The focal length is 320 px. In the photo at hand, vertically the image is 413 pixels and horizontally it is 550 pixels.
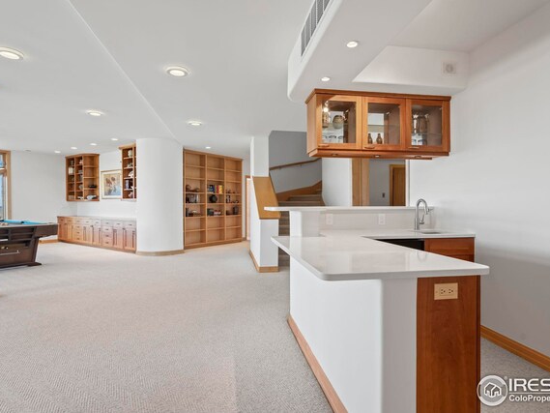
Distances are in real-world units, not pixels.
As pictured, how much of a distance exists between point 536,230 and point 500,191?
0.43m

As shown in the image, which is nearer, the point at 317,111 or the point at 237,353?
the point at 237,353

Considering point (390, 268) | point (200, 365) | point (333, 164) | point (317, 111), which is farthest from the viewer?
point (333, 164)

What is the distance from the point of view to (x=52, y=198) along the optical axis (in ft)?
30.6

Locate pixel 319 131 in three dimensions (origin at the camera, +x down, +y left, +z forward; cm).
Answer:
(-71, -42, 298)

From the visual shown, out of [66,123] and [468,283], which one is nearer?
[468,283]

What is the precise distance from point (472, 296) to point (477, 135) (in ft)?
6.76

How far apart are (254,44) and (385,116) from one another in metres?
1.44

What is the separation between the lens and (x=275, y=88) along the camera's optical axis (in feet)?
12.0

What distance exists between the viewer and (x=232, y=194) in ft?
30.6

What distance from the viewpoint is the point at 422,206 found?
3393mm

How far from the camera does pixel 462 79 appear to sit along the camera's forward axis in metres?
2.88

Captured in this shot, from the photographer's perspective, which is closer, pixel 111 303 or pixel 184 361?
pixel 184 361

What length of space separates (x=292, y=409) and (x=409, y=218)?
237 cm

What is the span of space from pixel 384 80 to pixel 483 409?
8.15 feet

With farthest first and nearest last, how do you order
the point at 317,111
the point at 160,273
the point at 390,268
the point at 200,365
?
the point at 160,273, the point at 317,111, the point at 200,365, the point at 390,268

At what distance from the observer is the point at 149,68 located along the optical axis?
123 inches

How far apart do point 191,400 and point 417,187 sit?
10.2ft

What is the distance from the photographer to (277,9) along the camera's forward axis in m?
2.15

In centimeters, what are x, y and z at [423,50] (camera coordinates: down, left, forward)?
(-140, -134, 280)

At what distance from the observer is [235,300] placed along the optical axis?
149 inches

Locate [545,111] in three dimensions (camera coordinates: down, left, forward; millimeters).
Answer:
(-661, -1890, 2144)

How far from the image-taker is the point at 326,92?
2.93 meters
